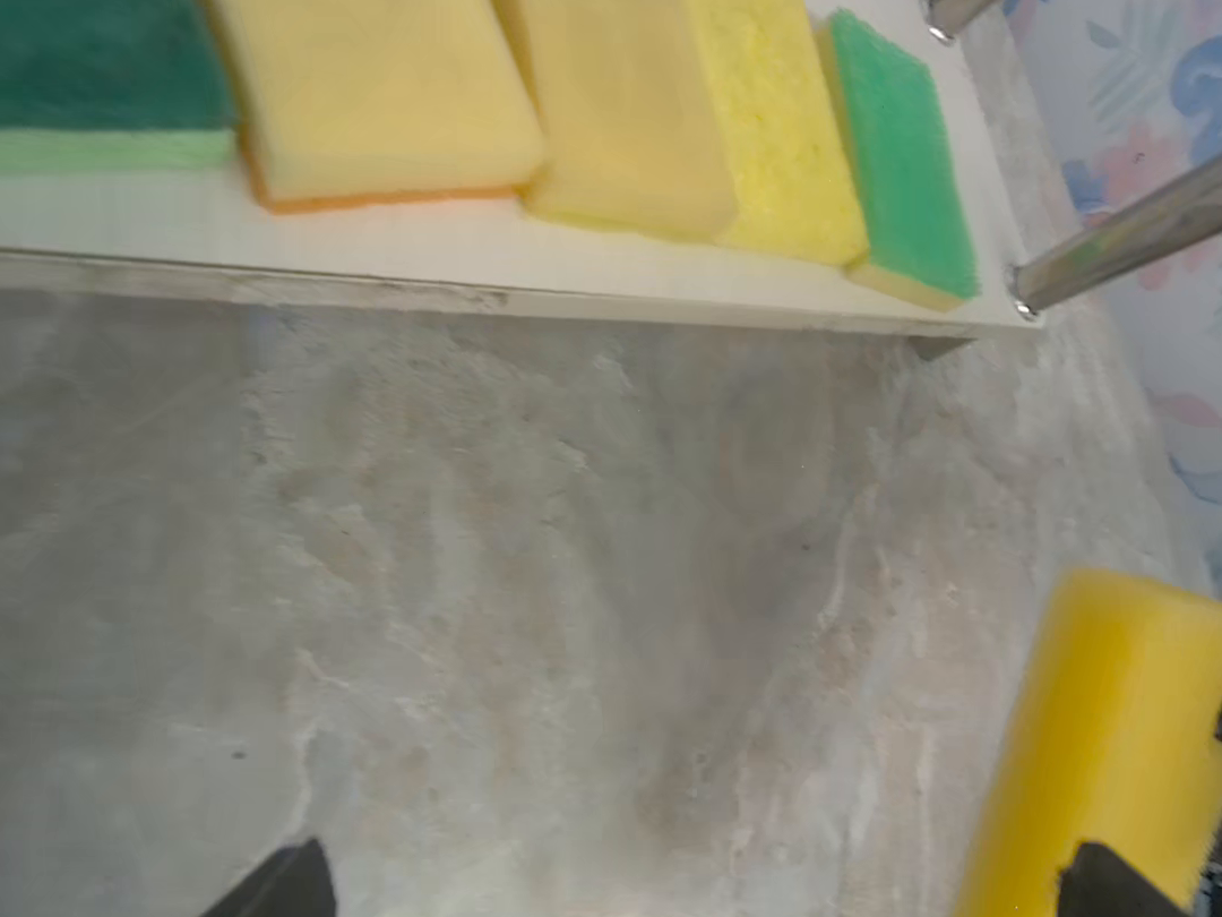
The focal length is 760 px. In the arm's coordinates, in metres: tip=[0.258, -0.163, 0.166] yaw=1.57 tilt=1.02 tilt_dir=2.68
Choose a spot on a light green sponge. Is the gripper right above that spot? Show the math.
Light green sponge: at (918, 265)
Spot straight below the gripper: (350, 844)
Offset right in the picture ~ 0.171 m
Offset up in the picture ~ 0.200 m
Picture right, in the arm's axes = (cos(yaw), sin(yaw)) = (cos(1.57), sin(1.57)) = (0.001, 1.000)
Picture up, in the arm's axes = (-sin(yaw), cos(yaw)) = (-1.000, 0.001)
Move = offset right * picture right + offset up * picture up = 0.171 * (0.001, 1.000) + 0.200 * (-1.000, 0.001) = (-0.200, 0.171) m
New position = tip + move = (0.258, -0.163) + (-0.200, 0.171) = (0.058, 0.008) m
Length of the move = sqrt((-0.200)**2 + 0.171**2) = 0.263 m
Lined up (within 0.02 m)? 0.263 >= 0.02, so no
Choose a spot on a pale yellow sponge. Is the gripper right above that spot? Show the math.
Pale yellow sponge: at (383, 95)
Spot straight below the gripper: (350, 844)
Offset right in the picture ~ -0.040 m (as if seen from straight overhead; perspective puts the point's pixel right of the landing spot)
Offset up in the picture ~ 0.154 m
Picture right, in the arm's axes = (cos(yaw), sin(yaw)) = (cos(1.57), sin(1.57)) = (0.001, 1.000)
Picture up, in the arm's axes = (-sin(yaw), cos(yaw)) = (-1.000, 0.001)
Move = offset right * picture right + offset up * picture up = -0.040 * (0.001, 1.000) + 0.154 * (-1.000, 0.001) = (-0.154, -0.040) m
New position = tip + move = (0.258, -0.163) + (-0.154, -0.040) = (0.104, -0.203) m
Length of the move = sqrt((-0.154)**2 + (-0.040)**2) = 0.159 m
Lined up (within 0.02 m)? 0.159 >= 0.02, so no
